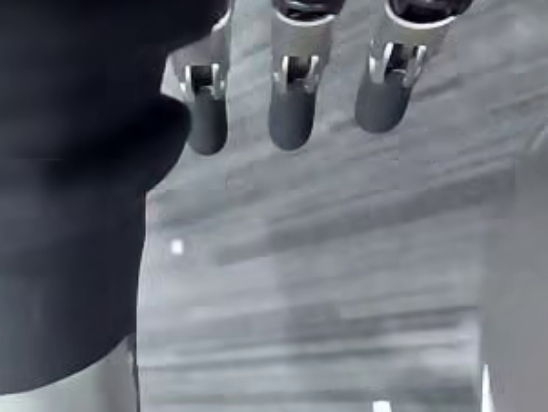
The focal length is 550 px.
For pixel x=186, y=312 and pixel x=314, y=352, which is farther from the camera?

pixel x=186, y=312

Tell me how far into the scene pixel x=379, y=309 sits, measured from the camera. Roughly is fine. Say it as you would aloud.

twenty-five inches

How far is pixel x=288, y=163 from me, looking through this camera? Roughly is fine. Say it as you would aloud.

twenty-seven inches

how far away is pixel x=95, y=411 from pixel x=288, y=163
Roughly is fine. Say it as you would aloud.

twenty-five inches

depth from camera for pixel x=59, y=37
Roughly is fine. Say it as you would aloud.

two inches

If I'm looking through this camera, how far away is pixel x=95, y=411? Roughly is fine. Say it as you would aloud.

three inches

